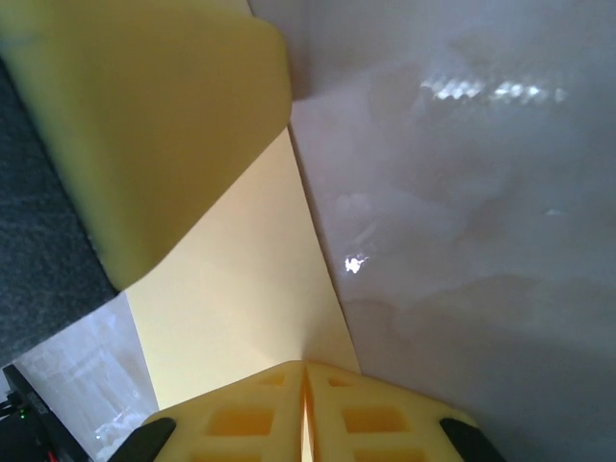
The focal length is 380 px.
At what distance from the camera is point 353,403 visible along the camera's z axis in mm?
69

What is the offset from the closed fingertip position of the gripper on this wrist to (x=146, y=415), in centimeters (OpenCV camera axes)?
(-7.8, 5.1, 8.7)

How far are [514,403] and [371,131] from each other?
0.050 meters

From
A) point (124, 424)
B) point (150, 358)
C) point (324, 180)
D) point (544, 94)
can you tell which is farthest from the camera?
point (124, 424)

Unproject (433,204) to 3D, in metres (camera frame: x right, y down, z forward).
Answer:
(0.019, -0.005, 0.059)

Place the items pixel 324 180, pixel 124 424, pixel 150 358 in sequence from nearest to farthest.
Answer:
pixel 324 180 → pixel 150 358 → pixel 124 424

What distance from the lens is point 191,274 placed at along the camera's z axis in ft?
0.362

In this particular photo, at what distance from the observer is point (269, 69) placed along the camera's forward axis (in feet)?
0.200

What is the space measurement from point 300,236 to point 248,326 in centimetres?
3.6

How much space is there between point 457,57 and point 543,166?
0.059 ft

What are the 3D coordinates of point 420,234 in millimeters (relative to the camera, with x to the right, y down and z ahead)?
(18, 0, 62)

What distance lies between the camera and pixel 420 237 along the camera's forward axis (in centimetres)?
6.2

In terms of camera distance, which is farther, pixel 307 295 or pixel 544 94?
pixel 307 295

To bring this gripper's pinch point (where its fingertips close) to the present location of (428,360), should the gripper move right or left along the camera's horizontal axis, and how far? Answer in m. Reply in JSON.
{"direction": "right", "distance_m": 0.021}

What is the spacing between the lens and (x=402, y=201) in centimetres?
6.2

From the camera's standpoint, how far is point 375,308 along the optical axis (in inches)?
2.84

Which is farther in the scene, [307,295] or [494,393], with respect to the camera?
[307,295]

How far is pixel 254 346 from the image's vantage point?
103 mm

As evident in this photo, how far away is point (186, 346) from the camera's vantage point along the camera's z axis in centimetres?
12.9

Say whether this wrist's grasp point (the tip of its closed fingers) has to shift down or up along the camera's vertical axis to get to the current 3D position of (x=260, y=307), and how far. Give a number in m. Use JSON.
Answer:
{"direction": "up", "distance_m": 0.017}

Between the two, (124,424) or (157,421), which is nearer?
(157,421)

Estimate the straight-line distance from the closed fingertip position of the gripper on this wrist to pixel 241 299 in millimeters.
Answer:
27

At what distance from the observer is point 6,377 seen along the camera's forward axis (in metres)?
0.379

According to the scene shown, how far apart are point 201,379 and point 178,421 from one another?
0.232ft

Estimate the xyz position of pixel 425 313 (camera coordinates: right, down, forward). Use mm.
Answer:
(20, 14, 66)

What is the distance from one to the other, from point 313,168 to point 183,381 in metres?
0.107

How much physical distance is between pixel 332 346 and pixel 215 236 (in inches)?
1.58
